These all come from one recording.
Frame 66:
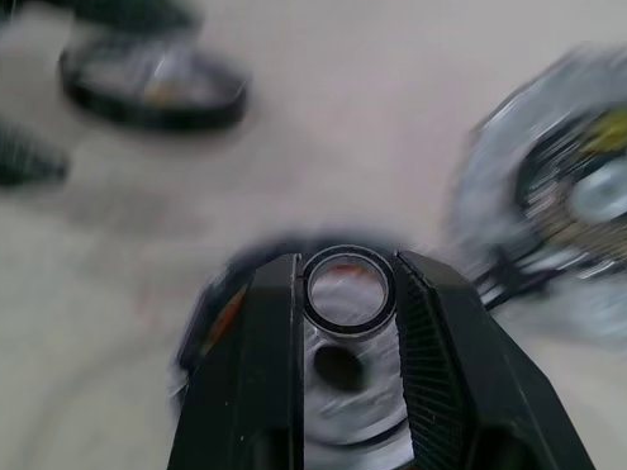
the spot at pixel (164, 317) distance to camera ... 17.2 cm.
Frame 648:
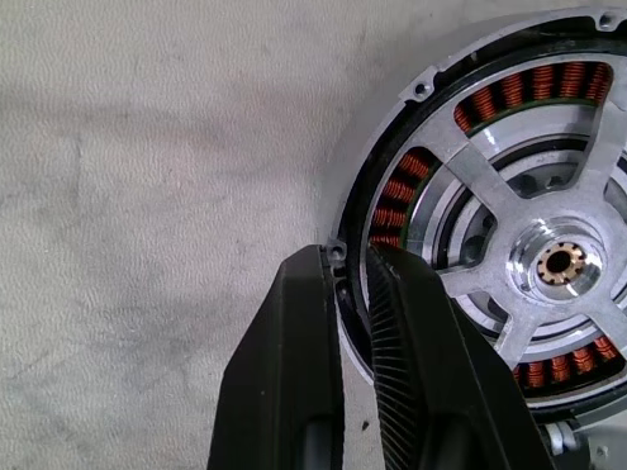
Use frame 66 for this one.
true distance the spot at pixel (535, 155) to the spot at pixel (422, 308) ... 10.0 cm.
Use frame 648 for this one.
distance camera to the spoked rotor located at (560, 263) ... 11.3 cm.
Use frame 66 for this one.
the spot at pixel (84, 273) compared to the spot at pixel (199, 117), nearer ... The spot at pixel (84, 273).
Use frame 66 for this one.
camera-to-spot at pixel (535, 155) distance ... 15.6 cm.
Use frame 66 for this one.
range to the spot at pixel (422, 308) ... 7.9 cm.
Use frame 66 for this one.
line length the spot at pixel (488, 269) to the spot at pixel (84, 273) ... 14.0 cm.
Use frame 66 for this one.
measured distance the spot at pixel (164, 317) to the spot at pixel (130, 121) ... 9.0 cm.
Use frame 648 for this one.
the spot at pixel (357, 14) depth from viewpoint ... 12.5 cm.
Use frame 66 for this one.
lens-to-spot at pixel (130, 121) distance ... 21.0 cm.
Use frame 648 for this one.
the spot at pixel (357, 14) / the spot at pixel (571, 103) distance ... 5.5 cm.
